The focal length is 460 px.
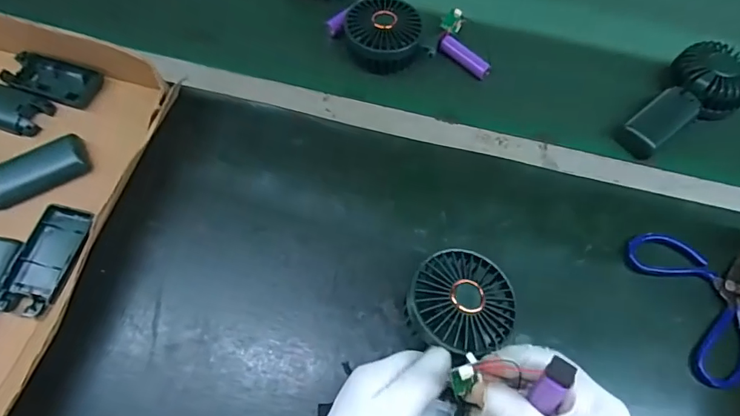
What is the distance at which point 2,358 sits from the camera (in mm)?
375

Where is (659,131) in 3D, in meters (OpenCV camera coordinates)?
(0.309, -0.082, 0.470)

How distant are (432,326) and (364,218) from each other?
131mm

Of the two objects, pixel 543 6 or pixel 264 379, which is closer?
pixel 264 379

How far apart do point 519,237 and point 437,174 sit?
98 mm

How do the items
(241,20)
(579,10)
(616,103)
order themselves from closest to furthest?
1. (616,103)
2. (579,10)
3. (241,20)

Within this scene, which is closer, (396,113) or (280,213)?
(280,213)

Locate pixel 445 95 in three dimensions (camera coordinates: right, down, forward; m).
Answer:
(0.112, -0.166, 0.668)

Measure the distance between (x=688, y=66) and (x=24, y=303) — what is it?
692mm

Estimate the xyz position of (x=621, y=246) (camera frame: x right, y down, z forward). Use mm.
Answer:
(237, 36, 419)

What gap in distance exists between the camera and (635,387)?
0.368 meters

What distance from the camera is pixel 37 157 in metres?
0.436

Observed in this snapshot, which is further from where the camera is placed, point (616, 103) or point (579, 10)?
point (579, 10)

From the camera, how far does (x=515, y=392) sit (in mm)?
296

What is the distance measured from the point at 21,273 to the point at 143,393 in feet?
0.484

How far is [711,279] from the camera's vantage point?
15.67 inches

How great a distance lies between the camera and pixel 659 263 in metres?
0.402

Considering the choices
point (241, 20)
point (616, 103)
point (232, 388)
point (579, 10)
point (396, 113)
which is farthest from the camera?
point (241, 20)

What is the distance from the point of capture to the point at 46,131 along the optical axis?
465 mm

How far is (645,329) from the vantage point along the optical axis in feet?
1.285

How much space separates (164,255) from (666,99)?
536mm

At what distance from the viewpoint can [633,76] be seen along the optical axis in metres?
0.589

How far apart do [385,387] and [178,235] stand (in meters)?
0.238
